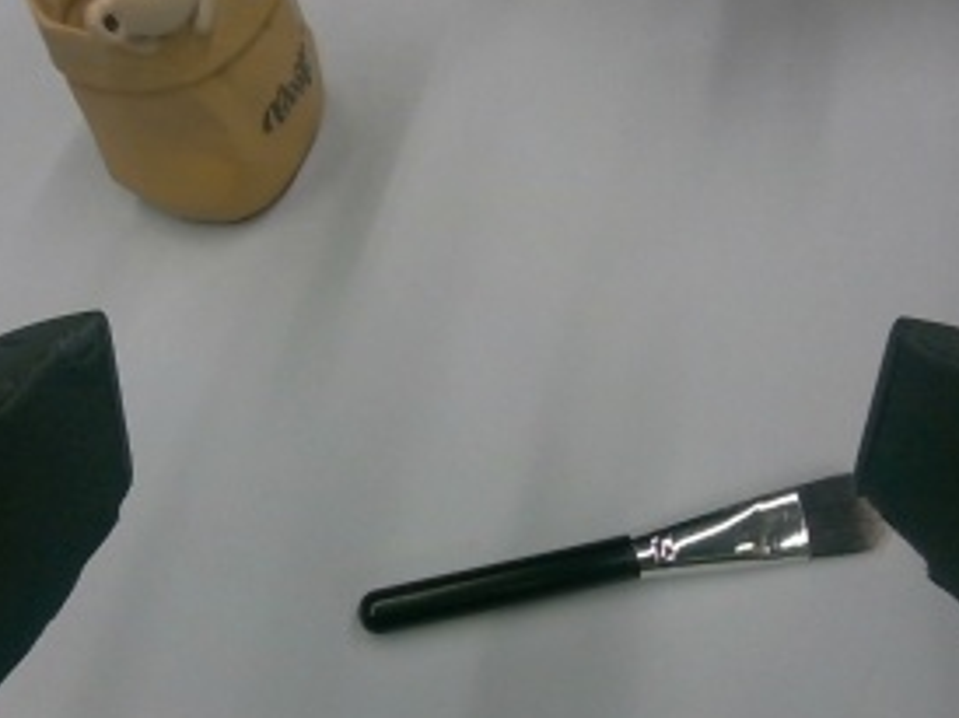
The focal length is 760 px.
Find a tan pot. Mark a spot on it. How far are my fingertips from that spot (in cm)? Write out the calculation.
Where the fingertips would meet: at (505, 385), depth ≈ 11.2 cm
Tan pot: at (194, 99), depth ≈ 22.4 cm
Ahead = object depth - fingertip depth = 22.4 - 11.2 = 11.2 cm
Right of the fingertips ≈ -8.2 cm
Down from the fingertips ≈ -8.2 cm
Distance = sqrt(ahead^2 + right^2 + down^2) = sqrt(11.2^2 + (-8.2)^2 + (-8.2)^2) = 16.1 cm
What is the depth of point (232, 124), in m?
0.235
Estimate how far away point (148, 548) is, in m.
0.225
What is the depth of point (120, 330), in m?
0.260
